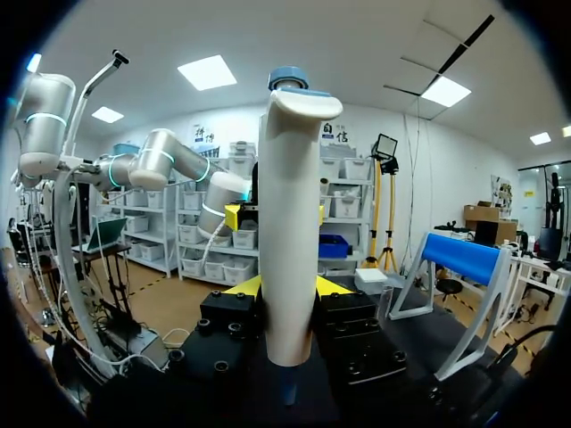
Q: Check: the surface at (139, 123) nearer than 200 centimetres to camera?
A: Nope.
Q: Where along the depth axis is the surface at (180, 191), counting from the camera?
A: 227.2 centimetres.
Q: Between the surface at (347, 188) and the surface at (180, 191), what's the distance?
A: 217.9 centimetres.
